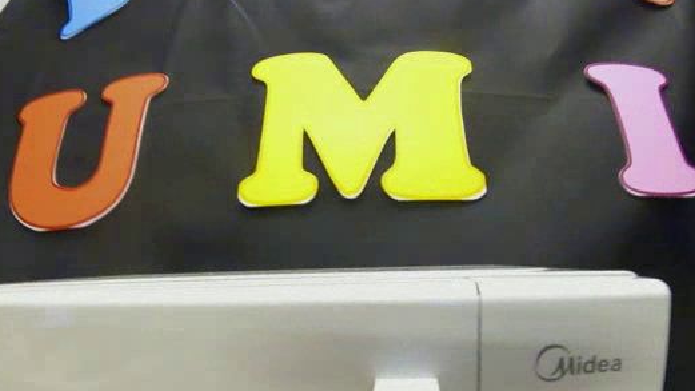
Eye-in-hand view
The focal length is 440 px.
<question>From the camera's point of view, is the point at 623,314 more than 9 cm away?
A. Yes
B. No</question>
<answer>A. Yes</answer>
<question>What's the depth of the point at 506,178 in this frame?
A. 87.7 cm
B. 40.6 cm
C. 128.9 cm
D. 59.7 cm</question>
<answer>D. 59.7 cm</answer>
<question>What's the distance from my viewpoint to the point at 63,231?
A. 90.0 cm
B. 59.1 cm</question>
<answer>B. 59.1 cm</answer>
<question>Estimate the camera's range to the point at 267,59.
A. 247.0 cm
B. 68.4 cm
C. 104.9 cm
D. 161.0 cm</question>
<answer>B. 68.4 cm</answer>
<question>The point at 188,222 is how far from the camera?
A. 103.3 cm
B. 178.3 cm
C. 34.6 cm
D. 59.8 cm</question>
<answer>D. 59.8 cm</answer>
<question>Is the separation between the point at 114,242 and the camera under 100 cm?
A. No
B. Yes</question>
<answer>B. Yes</answer>
